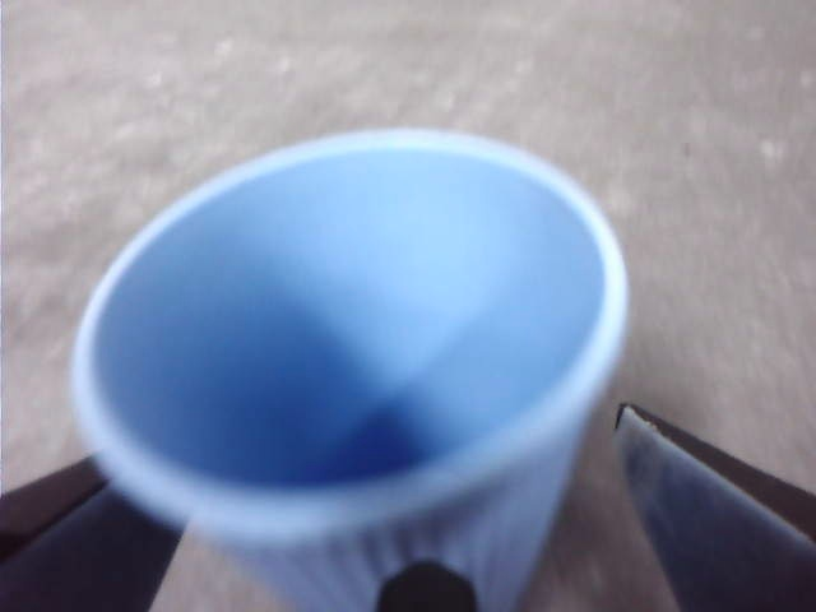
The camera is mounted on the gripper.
1. Where do I need to move, side to side and up and down, to be pointing at the cup?
1.8 centimetres to the left, 0.8 centimetres up
2. the depth at the cup?
A: 14.2 centimetres B: 22.6 centimetres C: 8.9 centimetres
A
